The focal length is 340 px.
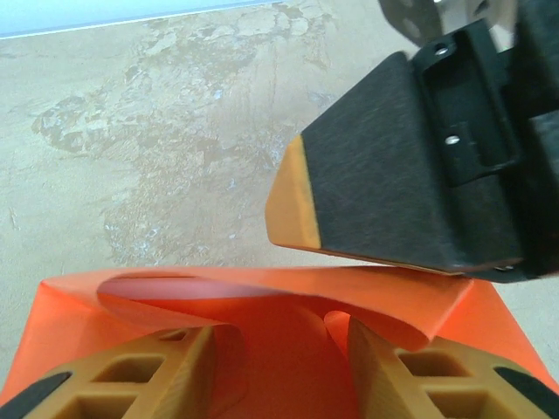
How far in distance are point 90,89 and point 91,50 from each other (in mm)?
67

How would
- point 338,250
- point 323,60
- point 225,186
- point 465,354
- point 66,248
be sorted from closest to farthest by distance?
point 465,354
point 338,250
point 66,248
point 225,186
point 323,60

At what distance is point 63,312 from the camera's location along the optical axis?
90 millimetres

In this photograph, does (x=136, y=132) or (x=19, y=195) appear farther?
(x=136, y=132)

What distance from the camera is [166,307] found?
8.7cm

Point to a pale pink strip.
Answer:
[175,286]

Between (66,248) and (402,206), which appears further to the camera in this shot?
(66,248)

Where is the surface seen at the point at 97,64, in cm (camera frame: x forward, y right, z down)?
(37.0, -19.6, -15.7)

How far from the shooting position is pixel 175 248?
26.8 centimetres

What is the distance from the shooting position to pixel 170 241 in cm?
27.1

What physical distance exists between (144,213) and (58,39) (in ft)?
0.86

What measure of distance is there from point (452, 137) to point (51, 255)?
278mm

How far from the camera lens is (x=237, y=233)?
0.922ft

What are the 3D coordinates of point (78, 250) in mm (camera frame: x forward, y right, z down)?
(258, -151, 33)

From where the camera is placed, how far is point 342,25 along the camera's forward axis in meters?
0.46

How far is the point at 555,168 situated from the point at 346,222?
0.148 ft

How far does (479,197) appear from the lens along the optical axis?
78 mm

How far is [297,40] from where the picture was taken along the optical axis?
433mm
